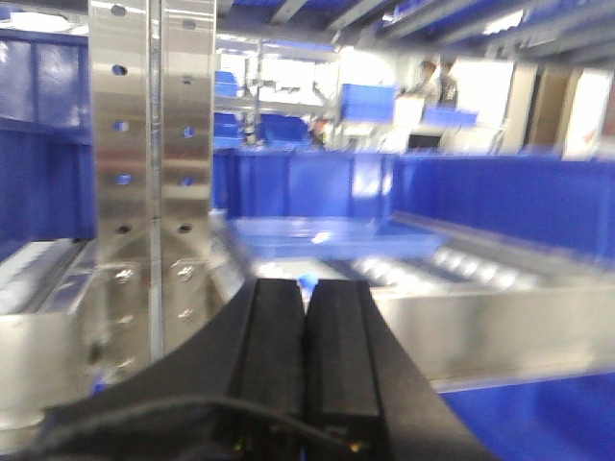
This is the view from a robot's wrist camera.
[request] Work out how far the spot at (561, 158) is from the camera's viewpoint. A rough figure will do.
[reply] 74 centimeters.
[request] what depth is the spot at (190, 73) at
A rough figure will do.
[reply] Somewhere near 44 centimeters.
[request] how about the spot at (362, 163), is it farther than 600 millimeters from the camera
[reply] Yes.
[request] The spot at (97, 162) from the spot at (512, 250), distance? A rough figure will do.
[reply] It comes to 64 centimeters.
